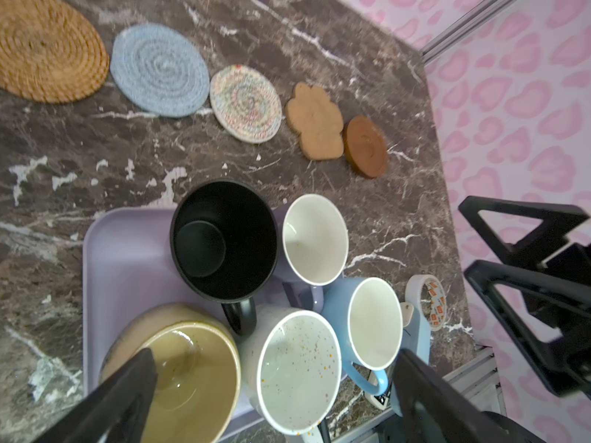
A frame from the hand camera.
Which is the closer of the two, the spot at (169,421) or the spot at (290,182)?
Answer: the spot at (169,421)
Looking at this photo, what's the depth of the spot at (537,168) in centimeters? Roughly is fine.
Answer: 58 cm
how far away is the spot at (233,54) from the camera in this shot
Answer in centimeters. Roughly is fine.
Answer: 34 cm
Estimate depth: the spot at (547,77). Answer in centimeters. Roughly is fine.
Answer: 57 cm
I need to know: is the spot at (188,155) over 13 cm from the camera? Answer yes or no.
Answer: yes
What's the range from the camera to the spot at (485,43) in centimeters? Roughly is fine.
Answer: 65 cm
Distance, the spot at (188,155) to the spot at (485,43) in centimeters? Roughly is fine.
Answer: 76 cm
